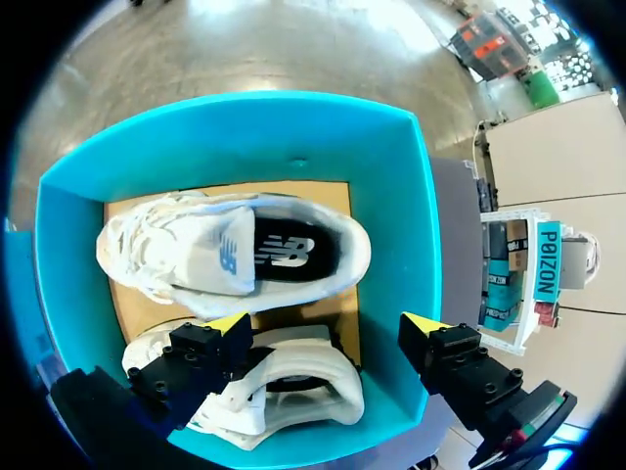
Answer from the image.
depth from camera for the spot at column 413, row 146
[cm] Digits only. 13.1
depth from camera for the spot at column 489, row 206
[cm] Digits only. 105.9
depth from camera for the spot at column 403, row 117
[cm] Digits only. 12.6
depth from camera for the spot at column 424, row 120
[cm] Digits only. 132.5
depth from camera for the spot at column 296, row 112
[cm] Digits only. 11.5
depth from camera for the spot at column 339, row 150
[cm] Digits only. 17.2
